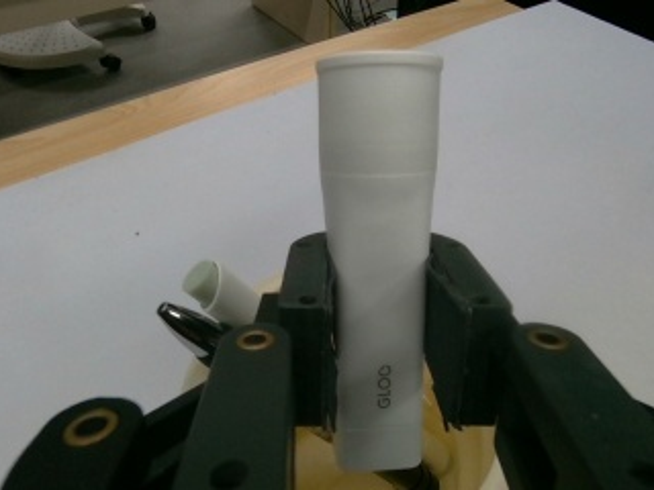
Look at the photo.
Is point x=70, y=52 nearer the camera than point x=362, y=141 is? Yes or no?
No.
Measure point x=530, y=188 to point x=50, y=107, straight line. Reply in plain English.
Between point x=530, y=188 and point x=50, y=107, the distance is 157.1 cm.
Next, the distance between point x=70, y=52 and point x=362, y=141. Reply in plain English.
As the crow flies, point x=70, y=52 to point x=362, y=141 is 174.1 cm.
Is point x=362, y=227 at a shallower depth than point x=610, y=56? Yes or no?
Yes.
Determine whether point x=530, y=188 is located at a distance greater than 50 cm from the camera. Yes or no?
No.
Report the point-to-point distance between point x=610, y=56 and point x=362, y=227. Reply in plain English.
The direct distance between point x=610, y=56 and point x=362, y=227 works out to 50.5 cm.
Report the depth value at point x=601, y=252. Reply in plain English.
The depth at point x=601, y=252 is 28.5 cm.
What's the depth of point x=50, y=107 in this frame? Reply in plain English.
From the lens, point x=50, y=107 is about 142.4 cm away.
